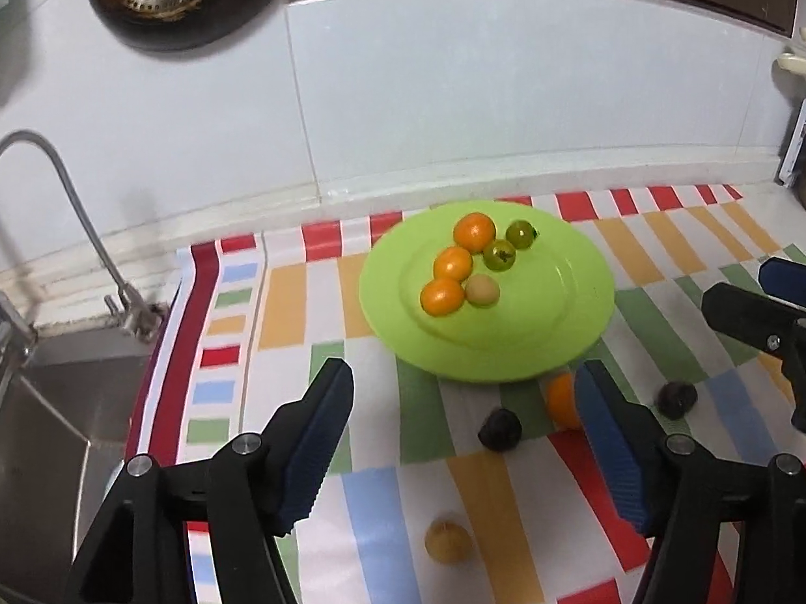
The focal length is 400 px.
Q1. Of the statements the yellow fruit seen at (449,541) is nearer or the pale round fruit seen at (483,290) is nearer, regarding closeness to the lens, which one holds?
A1. the yellow fruit is nearer

Q2. If a cord tied at the lens exactly reached the yellow fruit seen at (449,541), would it be too short for the pale round fruit seen at (483,290)?
A2. yes

Q3. Turning the camera which way, left or right, would succeed in moving the green plate seen at (553,336) toward the centre of the frame?
A3. right

Q4. Is it a mistake to try to cover the yellow fruit seen at (449,541) with a cloth cut exactly to the outline of the green plate seen at (553,336)?
A4. no

Q5. Imagine arms parked at each side of the frame. Which arm, left or right, would need to stretch more to reach the green plate seen at (553,336)?
A5. left

Q6. Would the yellow fruit seen at (449,541) fit inside a box that only just holds the green plate seen at (553,336)?
A6. yes

